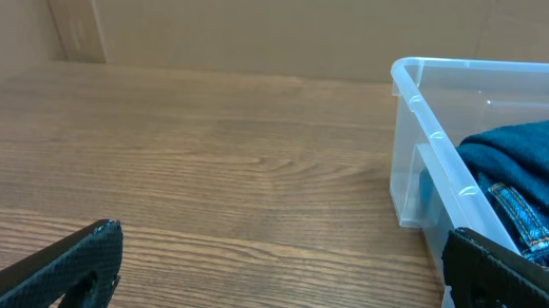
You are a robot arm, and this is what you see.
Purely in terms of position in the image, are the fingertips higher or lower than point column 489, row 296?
Higher
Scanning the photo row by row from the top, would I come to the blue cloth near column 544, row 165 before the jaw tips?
Yes
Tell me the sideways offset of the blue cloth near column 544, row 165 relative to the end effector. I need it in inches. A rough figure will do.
Right: 6 inches
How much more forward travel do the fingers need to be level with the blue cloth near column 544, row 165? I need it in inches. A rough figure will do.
4 inches
